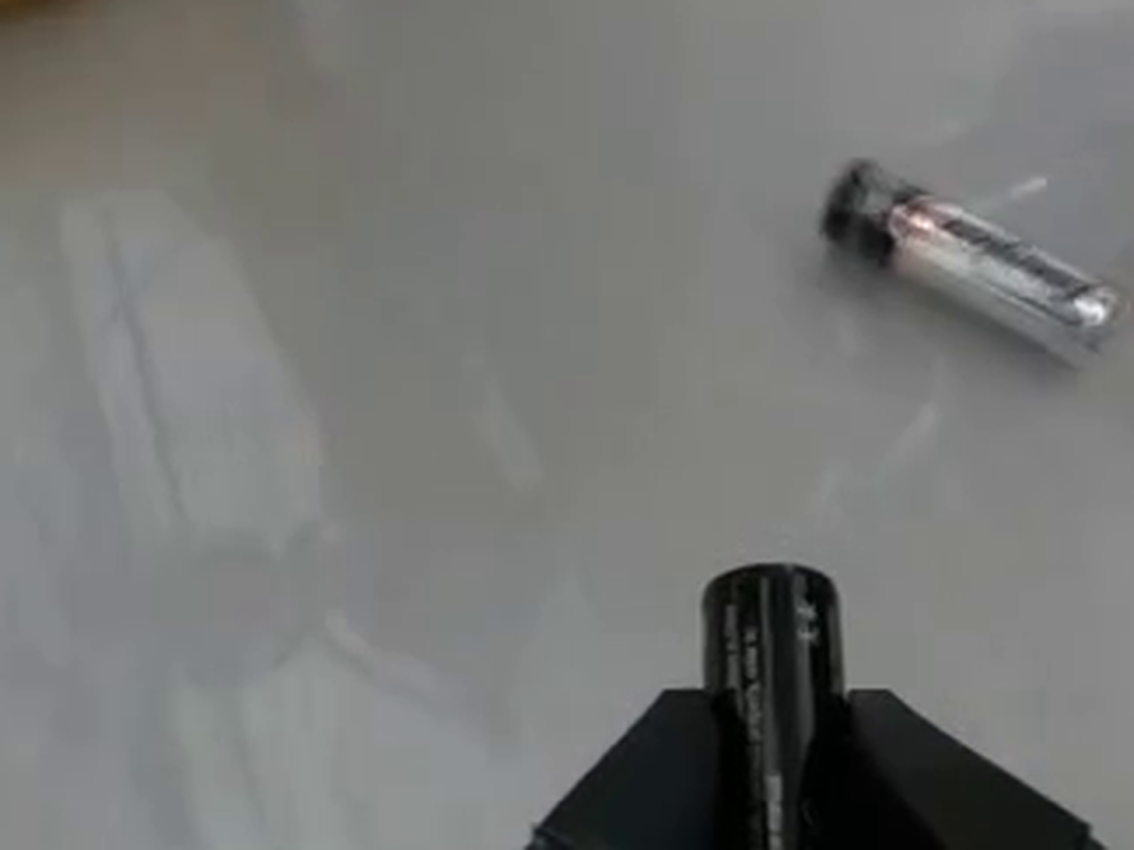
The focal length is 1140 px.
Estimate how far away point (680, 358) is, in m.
0.187
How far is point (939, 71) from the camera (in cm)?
21.4
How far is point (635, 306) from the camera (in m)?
0.192
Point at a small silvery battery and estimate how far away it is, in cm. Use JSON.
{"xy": [971, 257], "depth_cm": 19.2}
